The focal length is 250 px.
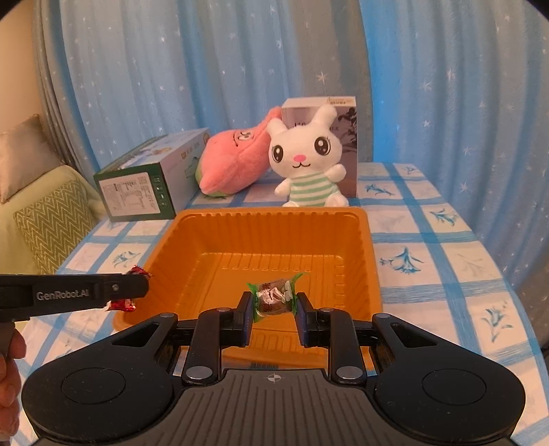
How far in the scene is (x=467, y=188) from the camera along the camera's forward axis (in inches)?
21.64

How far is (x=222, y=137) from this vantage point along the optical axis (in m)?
0.51

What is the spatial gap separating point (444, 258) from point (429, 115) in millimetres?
414

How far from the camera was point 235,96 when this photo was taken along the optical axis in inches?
26.32

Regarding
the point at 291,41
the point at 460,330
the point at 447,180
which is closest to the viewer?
the point at 460,330

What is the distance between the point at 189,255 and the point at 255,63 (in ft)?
1.88

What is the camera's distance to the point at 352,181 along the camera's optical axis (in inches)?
18.31

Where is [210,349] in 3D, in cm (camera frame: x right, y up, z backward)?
(-1.8, -3.2, -6.7)

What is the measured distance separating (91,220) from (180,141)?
0.85 meters

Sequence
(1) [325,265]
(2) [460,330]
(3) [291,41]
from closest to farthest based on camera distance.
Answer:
(2) [460,330] < (1) [325,265] < (3) [291,41]

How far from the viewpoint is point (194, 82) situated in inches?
27.24

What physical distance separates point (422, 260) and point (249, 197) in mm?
359

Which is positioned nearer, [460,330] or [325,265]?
[460,330]

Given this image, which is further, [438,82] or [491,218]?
[491,218]

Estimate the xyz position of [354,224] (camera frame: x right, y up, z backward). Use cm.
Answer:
(10.3, 1.7, -31.8)

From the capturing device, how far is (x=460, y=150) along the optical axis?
19.95 inches

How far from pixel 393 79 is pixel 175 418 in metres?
0.71

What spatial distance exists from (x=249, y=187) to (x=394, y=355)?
0.54 meters

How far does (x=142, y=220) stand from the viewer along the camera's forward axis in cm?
51.5

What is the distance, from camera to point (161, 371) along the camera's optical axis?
2.12 inches

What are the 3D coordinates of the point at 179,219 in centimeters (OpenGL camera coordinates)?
(-13.9, 2.7, -36.3)

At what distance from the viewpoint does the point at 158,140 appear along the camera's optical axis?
61.4 cm

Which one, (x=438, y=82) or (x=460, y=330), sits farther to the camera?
(x=438, y=82)
